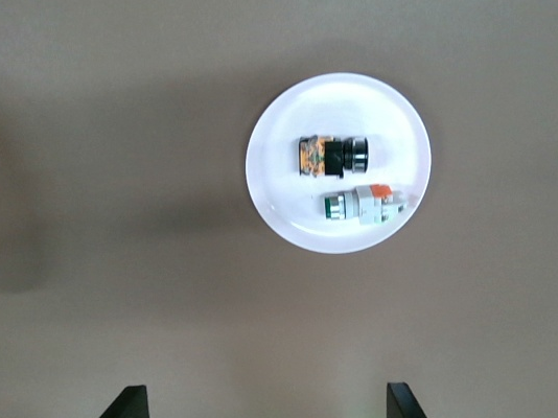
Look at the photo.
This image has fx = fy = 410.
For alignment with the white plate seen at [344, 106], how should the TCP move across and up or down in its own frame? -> right by 62 mm, then up by 166 mm
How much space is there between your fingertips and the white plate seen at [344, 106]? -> around 304 mm
